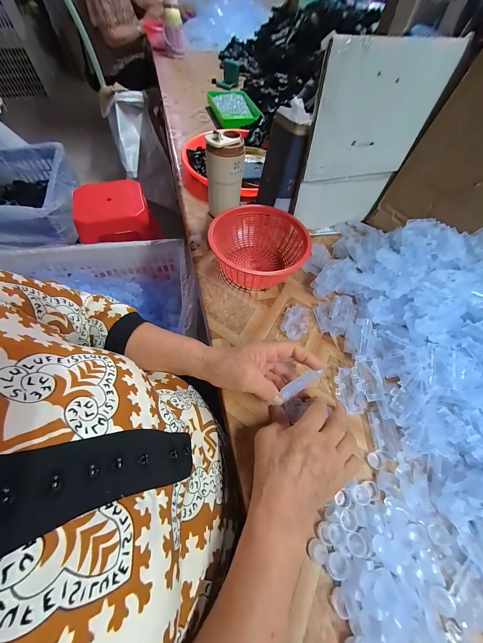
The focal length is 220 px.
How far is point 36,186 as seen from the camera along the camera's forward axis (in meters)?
1.26

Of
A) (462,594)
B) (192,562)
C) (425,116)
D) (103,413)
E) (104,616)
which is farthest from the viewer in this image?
(425,116)

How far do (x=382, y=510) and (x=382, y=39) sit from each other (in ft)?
2.00

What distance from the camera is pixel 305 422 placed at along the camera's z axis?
0.868 ft

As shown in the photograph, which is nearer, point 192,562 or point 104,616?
point 104,616

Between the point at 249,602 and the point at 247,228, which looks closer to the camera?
the point at 249,602

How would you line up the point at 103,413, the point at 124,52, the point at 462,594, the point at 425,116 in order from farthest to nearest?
the point at 124,52 → the point at 425,116 → the point at 462,594 → the point at 103,413

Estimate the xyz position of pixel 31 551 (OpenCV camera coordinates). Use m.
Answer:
(-0.108, 0.118, 0.115)

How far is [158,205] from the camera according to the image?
1636mm

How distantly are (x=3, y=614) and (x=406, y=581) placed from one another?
13.45 inches

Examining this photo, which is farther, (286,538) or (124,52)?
(124,52)

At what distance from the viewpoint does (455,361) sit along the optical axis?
30.8 cm

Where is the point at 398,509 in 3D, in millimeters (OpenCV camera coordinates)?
(191, 229, 273)

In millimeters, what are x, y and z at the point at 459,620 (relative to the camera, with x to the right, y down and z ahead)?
(222, 306, 229)

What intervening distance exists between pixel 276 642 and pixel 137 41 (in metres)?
2.50

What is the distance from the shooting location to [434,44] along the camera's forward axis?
12.73 inches

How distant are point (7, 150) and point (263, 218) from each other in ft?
5.77

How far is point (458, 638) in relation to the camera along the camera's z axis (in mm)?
228

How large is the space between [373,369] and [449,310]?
0.14 m

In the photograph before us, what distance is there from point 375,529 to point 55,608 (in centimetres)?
30.3

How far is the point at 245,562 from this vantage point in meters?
0.21

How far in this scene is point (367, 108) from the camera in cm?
36.0

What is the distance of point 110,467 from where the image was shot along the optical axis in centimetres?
16.0
